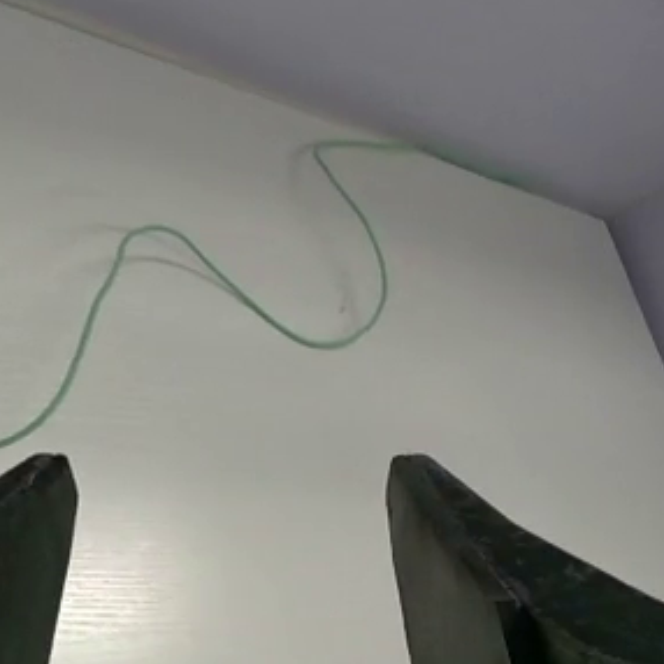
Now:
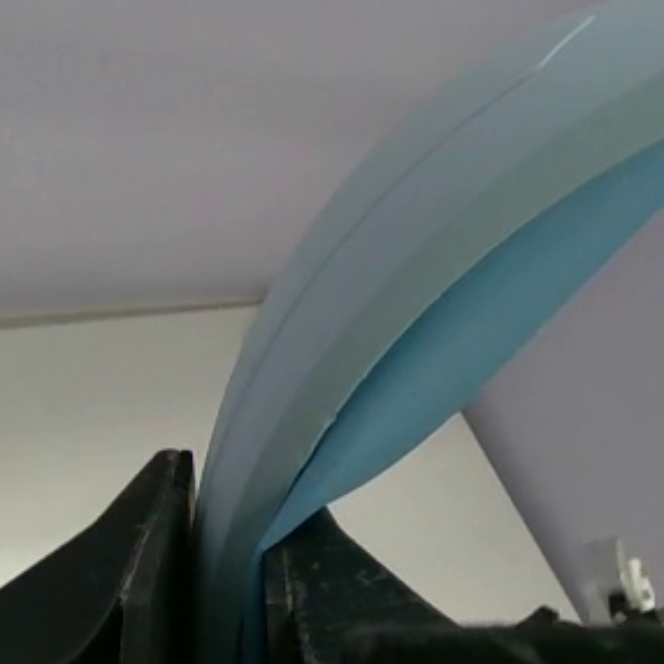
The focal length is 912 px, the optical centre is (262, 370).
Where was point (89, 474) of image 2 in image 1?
[297, 242]
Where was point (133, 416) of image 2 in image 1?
[349, 211]
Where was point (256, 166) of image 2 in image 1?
out of view
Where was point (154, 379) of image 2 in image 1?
[375, 189]
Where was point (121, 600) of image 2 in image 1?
on the gripper
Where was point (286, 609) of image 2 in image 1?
on the gripper
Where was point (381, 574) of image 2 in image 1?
on the gripper
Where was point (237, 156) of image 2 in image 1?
out of view
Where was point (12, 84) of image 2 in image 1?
out of view
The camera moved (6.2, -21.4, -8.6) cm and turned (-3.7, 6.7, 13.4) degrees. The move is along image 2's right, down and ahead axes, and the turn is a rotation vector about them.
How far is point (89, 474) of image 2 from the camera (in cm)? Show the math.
Same point in image 1: (297, 242)
Lens distortion: small
Corrected for the turn = (297, 242) rotated by (3.7, -6.7, -13.4) degrees = (153, 189)
Disparity in y = 189 − 474 = -285 px
Pixels from centre = 189 − 370 = -181 px
Depth = (focal length × move down − pixels from centre × move ahead) ÷ disparity = (912 × (-21.4) − (-181) × (-8.6)) ÷ (-285) = (-19516.8 − 1556.6) ÷ (-285) = -21073.4 ÷ (-285) = 73.9 cm
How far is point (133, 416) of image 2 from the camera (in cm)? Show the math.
Same point in image 1: (349, 211)
Lens distortion: small
Corrected for the turn = (349, 211) rotated by (3.7, -6.7, -13.4) degrees = (197, 147)
Disparity in y = 147 − 416 = -269 px
Pixels from centre = 147 − 370 = -223 px
Depth = (focal length × move down − pixels from centre × move ahead) ÷ disparity = (912 × (-21.4) − (-223) × (-8.6)) ÷ (-269) = (-19516.8 − 1917.8) ÷ (-269) = -21434.6 ÷ (-269) = 79.7 cm
